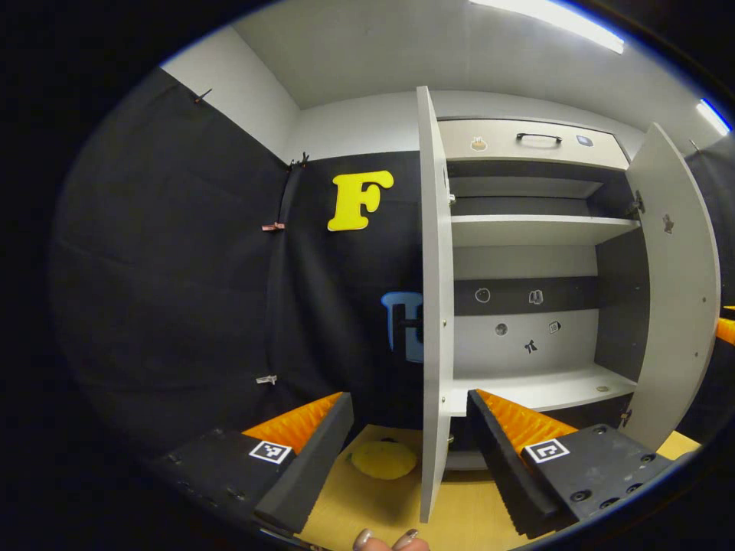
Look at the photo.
The spot at pixel (x=314, y=210) has a depth from the camera of 106 cm.
The real-world distance between the spot at pixel (x=325, y=419) and the spot at pixel (x=351, y=155) is approximately 125 cm.
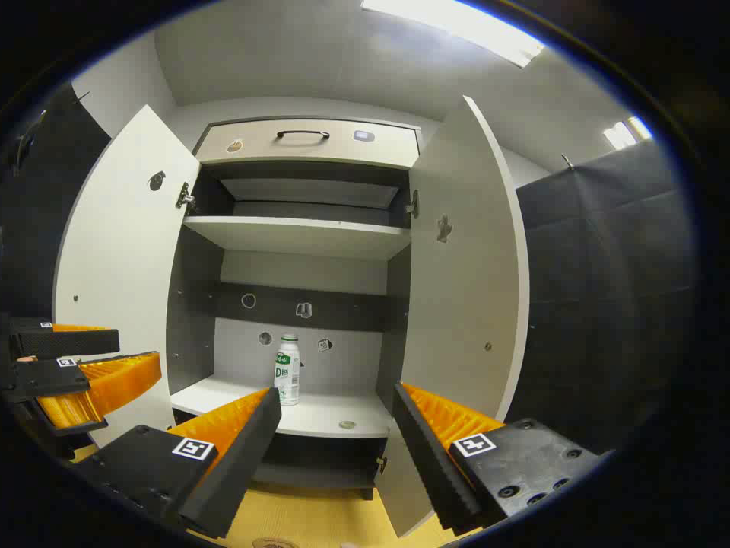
The spot at pixel (x=131, y=202) has a depth from the camera of 22 cm.
The real-world distance between the spot at pixel (x=131, y=202) and the spot at pixel (x=534, y=307) is approximately 126 cm.
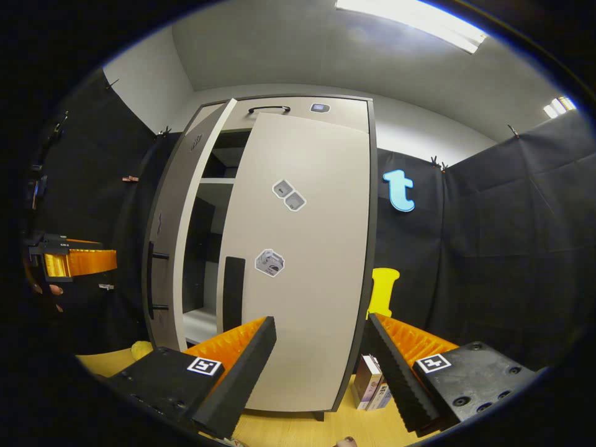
The spot at pixel (x=328, y=167) has a depth from the camera of 36 cm.
The real-world distance between the spot at pixel (x=400, y=243) and the shelf at (x=216, y=181) is approximately 86 cm.
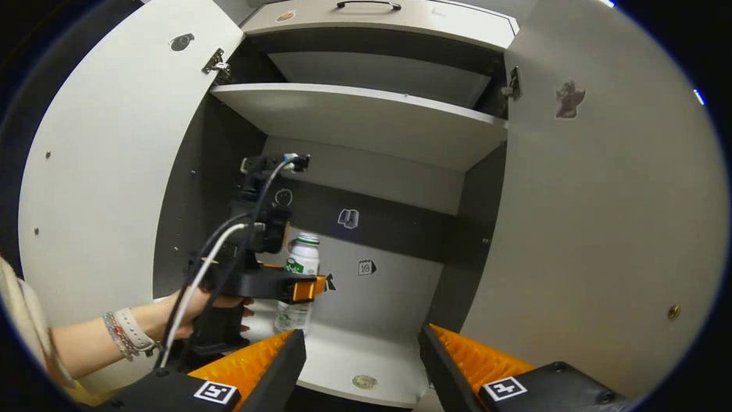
The spot at pixel (x=419, y=84) has a depth from the camera of 49 cm.
The real-world distance between the bottle at (x=301, y=259) and the small round disc at (x=364, y=381) is approximately 23 cm.
